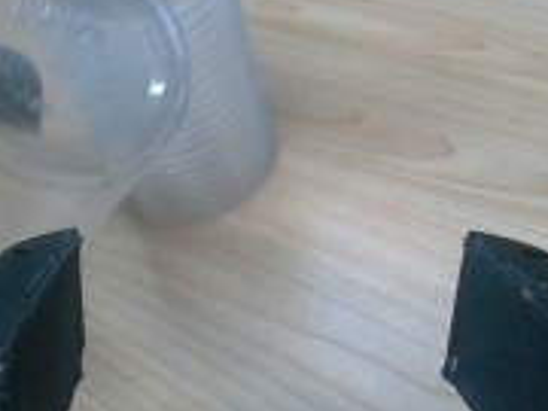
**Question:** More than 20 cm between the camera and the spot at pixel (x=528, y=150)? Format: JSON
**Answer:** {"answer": true}

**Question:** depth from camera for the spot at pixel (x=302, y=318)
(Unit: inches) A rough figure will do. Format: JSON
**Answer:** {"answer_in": 9}

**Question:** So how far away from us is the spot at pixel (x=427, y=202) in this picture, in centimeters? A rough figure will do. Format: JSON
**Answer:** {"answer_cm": 26}

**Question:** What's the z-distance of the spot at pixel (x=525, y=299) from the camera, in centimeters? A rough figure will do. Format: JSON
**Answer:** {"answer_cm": 9}

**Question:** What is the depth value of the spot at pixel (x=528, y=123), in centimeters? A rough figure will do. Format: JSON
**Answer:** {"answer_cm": 27}

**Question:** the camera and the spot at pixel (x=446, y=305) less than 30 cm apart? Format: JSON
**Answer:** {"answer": true}

